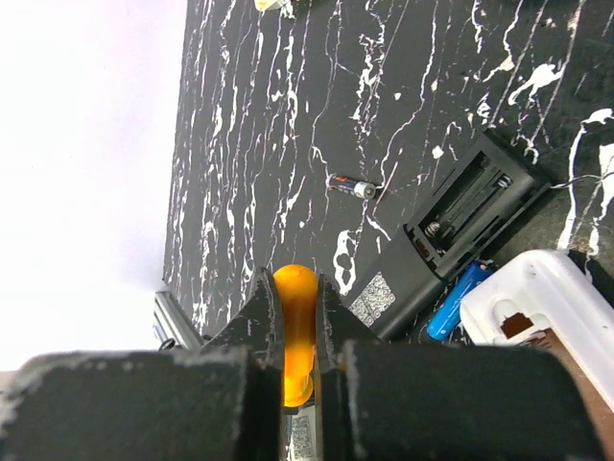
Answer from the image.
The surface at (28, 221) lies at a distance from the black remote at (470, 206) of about 70.3 centimetres.
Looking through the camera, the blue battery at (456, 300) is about 17.2 centimetres away.
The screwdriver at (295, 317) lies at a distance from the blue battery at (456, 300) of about 9.0 centimetres.
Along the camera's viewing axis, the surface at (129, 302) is 73.1 centimetres out.
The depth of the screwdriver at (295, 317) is 11.8 centimetres.
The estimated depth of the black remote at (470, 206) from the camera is 17.3 centimetres.
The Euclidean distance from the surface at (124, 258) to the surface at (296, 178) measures 52.8 centimetres.
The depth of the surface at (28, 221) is 61.8 centimetres.
